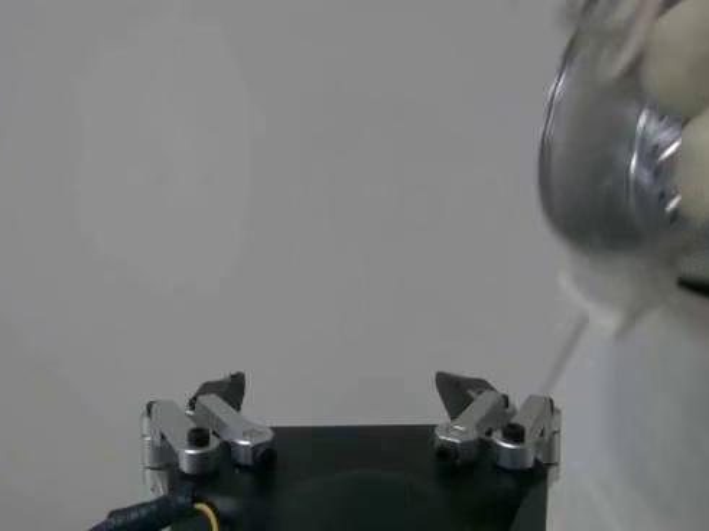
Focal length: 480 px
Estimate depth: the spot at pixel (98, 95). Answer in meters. 0.546 meters
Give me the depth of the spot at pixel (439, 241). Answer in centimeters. 60.0 centimeters
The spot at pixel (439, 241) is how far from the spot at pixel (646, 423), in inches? 11.1 inches
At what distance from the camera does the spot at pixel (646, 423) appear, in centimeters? 48.3 centimeters
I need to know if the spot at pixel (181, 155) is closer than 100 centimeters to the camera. Yes
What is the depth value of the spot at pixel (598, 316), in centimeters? 28.4 centimeters
